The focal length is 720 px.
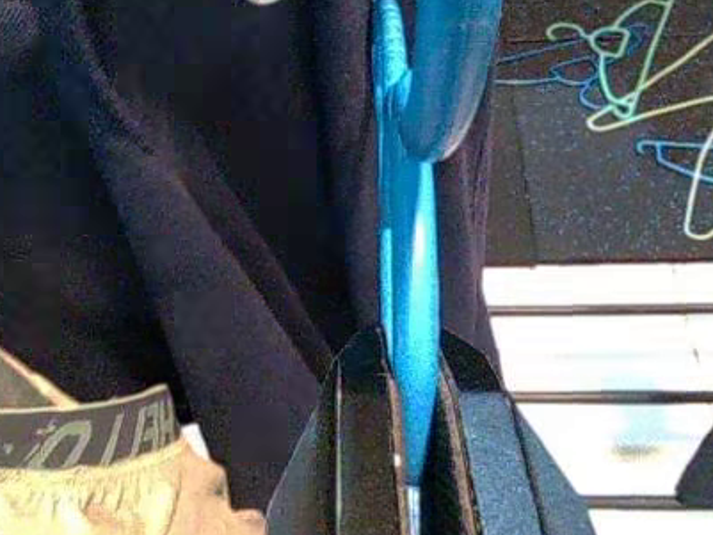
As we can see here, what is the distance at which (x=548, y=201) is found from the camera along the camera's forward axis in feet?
3.52

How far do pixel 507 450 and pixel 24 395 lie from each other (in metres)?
0.21

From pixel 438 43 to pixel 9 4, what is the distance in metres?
0.14

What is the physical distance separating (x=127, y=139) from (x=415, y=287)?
140 mm

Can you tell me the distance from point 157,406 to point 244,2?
157 mm

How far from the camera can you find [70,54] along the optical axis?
0.17 m

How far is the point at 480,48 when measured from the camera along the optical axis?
66 millimetres

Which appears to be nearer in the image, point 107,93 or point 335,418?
point 335,418

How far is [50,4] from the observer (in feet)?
0.54

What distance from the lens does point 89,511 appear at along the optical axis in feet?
0.85

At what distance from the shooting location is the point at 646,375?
90.9 centimetres

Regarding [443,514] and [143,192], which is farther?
[143,192]

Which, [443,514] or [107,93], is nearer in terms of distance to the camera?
[443,514]

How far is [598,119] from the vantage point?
116.6 centimetres

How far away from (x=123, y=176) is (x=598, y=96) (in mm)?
1124

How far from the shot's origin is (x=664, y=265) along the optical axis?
1.00 meters

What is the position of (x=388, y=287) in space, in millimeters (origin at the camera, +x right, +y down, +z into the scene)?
(4, 2, 89)

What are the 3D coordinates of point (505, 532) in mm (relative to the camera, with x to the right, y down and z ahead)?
(14, 26, 70)

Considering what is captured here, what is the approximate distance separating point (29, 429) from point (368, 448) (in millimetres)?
190

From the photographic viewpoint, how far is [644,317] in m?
0.95

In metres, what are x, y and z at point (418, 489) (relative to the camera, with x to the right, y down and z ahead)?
(0.007, 0.025, 0.082)
